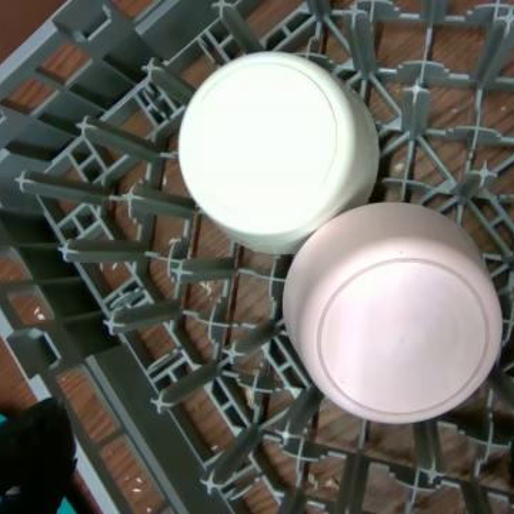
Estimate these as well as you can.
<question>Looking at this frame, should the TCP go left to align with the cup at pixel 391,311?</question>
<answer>No</answer>
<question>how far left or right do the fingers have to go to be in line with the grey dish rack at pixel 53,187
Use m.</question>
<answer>0.154 left</answer>
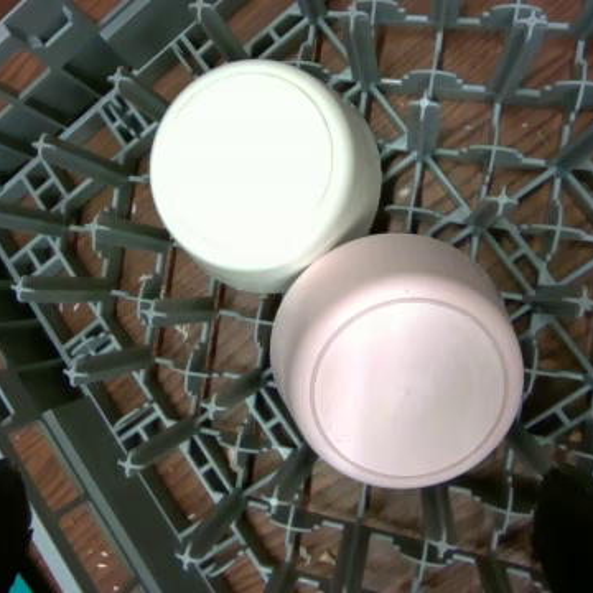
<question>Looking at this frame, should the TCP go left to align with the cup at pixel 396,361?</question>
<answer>No</answer>
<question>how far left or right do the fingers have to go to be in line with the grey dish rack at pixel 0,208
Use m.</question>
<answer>0.156 left</answer>
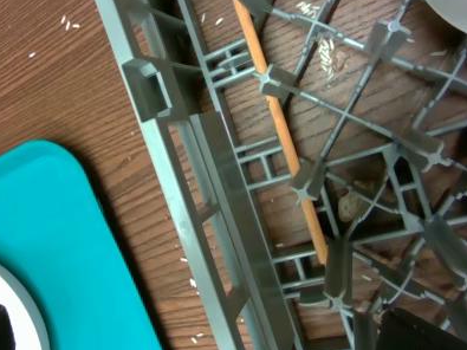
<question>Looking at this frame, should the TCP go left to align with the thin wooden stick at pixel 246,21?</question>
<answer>No</answer>
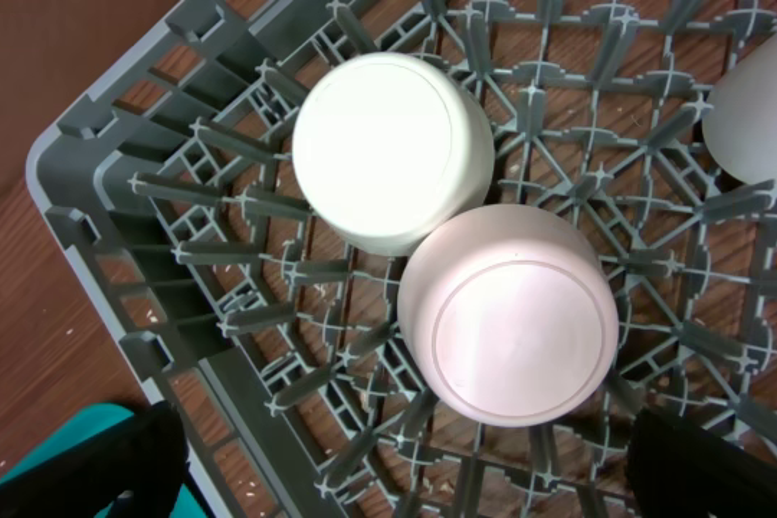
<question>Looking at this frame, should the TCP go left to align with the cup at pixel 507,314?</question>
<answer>No</answer>
